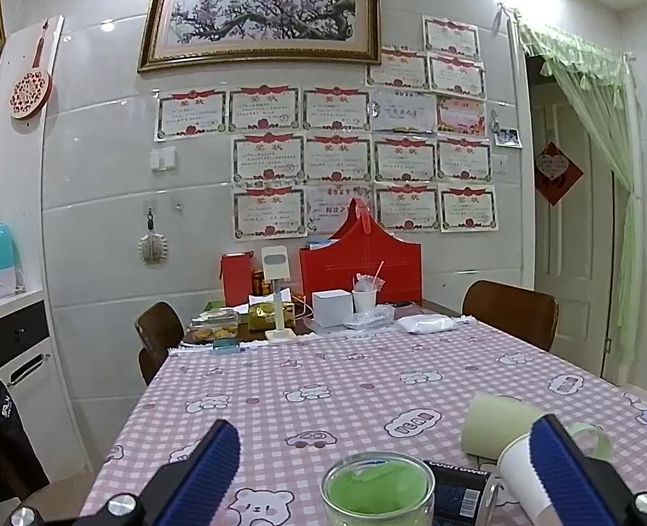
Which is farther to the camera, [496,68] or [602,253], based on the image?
[602,253]

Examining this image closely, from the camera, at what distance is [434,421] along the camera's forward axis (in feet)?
1.711

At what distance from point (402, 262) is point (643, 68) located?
2.069m

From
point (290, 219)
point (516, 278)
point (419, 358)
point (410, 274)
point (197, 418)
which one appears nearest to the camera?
point (197, 418)

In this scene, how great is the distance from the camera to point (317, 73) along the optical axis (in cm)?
146.2

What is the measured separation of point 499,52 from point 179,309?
1821 millimetres

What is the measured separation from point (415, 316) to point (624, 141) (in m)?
1.831

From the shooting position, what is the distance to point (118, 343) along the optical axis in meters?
1.412

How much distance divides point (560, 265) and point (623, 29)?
174.8 cm

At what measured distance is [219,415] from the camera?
23.02 inches

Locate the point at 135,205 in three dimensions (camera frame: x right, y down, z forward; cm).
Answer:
(-72.7, -23.5, 139.1)

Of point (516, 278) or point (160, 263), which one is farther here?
point (516, 278)

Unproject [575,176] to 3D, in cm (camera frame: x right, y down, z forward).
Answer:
(158.1, -60.9, 212.7)

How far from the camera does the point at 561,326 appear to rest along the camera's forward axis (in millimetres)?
2292

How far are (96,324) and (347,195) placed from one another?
3.698ft

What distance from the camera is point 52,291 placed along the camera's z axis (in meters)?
1.349

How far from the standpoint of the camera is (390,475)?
0.744ft

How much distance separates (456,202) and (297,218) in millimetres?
672

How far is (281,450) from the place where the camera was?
1.564 ft

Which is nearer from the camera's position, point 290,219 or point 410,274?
point 410,274

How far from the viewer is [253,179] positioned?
1462 mm

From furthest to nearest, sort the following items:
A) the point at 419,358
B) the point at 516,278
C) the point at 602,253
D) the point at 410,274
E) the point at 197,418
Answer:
the point at 602,253, the point at 516,278, the point at 410,274, the point at 419,358, the point at 197,418

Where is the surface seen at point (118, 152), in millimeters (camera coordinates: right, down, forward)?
(-809, -448, 1361)
